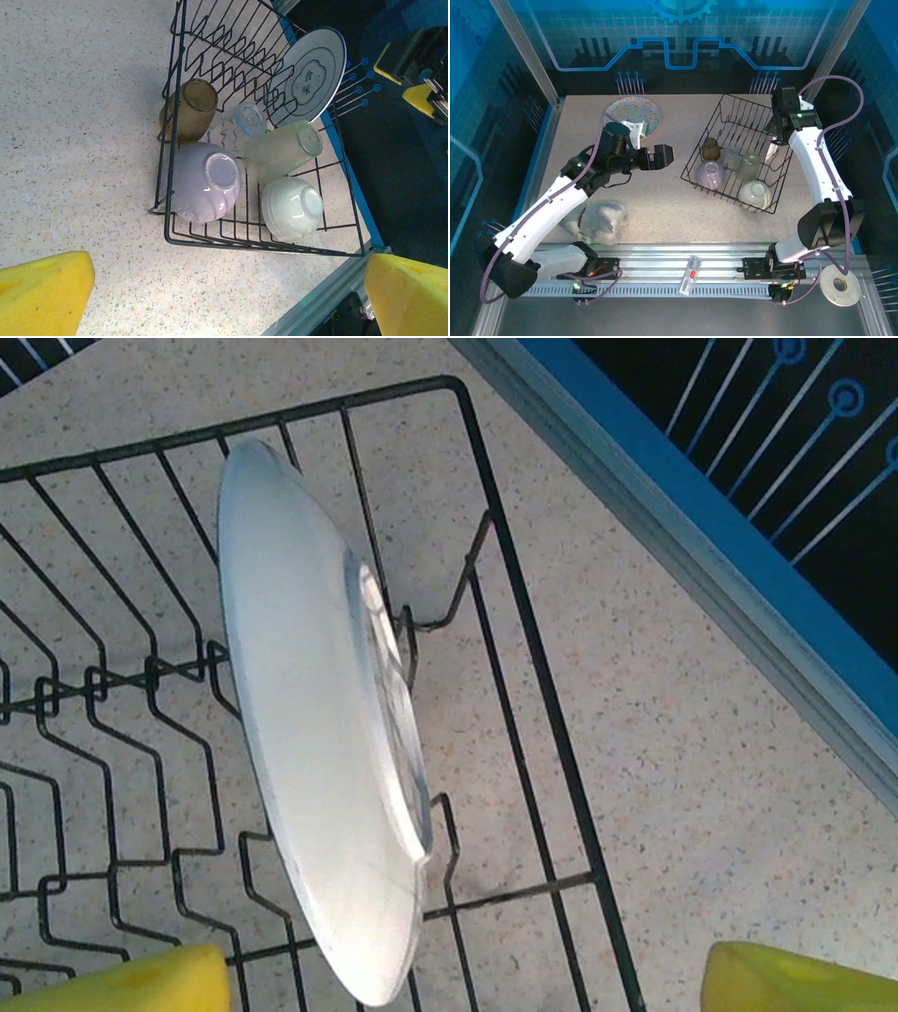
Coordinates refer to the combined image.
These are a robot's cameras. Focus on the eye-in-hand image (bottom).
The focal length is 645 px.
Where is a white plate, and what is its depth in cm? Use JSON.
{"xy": [314, 717], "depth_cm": 15.9}
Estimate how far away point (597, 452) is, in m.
0.407
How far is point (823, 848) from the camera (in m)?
0.331
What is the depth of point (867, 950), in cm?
31.9
